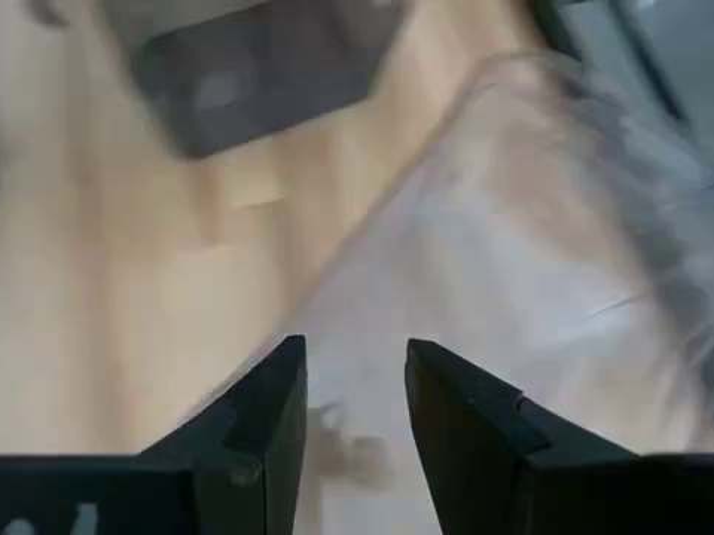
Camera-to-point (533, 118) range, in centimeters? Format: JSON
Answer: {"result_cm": 41.0}
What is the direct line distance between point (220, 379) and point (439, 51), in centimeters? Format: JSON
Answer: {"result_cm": 32.6}
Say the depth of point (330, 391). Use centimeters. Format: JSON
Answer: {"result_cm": 31.6}
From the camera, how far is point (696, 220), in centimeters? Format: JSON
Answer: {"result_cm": 39.9}
